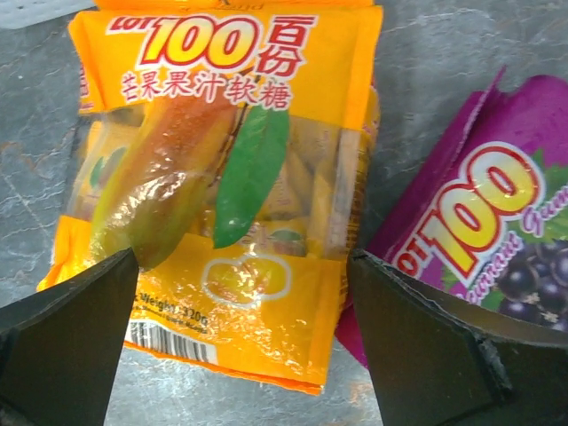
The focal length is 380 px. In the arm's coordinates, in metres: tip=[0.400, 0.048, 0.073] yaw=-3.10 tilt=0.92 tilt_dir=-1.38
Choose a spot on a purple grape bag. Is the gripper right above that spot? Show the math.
Purple grape bag: at (527, 222)
Going straight down, the gripper lands at: (240, 257)
Error right in the picture ≈ 0.107 m
Error up in the picture ≈ 0.013 m
Picture right, in the arm's axes = (cos(yaw), sin(yaw)) = (cos(-3.10), sin(-3.10)) = (-0.999, -0.042)
Picture up, in the arm's axes = (-sin(yaw), cos(yaw)) = (0.042, -0.999)
Move = error right × picture right + error up × picture up = 0.107 × (-0.999, -0.042) + 0.013 × (0.042, -0.999) = (-0.106, -0.017) m
New position = tip + move = (0.400, 0.048) + (-0.106, -0.017) = (0.294, 0.031) m
Length of the move = √((-0.106)² + (-0.017)²) = 0.107 m
Lined up (within 0.02 m)? 0.107 ≥ 0.02, so no
